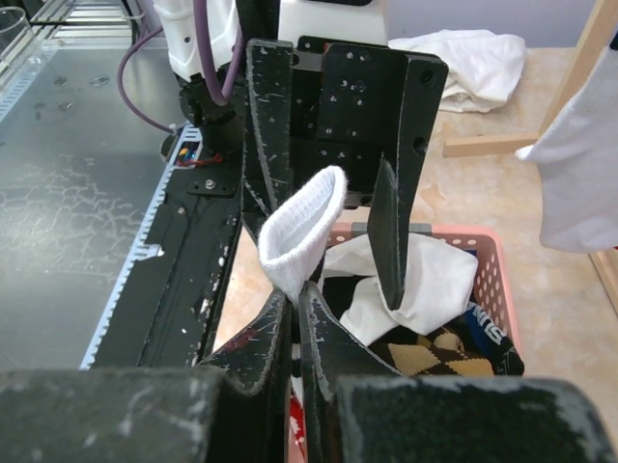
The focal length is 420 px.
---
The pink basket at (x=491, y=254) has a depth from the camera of 41.0 cm.
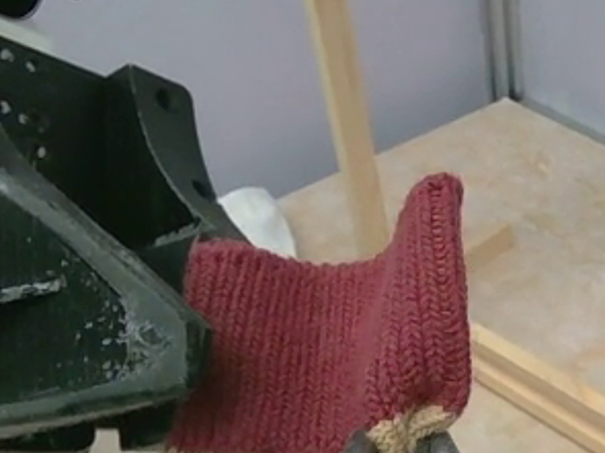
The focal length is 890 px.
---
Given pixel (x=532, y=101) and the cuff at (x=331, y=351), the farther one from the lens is pixel (x=532, y=101).
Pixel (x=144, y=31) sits 81.4 cm from the camera.
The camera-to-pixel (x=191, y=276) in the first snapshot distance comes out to 50.8 cm.
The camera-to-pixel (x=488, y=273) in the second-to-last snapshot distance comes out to 41.6 cm.
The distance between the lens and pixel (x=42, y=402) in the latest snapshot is 15.7 cm.
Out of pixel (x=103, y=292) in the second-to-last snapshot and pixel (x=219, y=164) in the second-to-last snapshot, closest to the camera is pixel (x=103, y=292) in the second-to-last snapshot.
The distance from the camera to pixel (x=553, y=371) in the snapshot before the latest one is 40.8 cm.
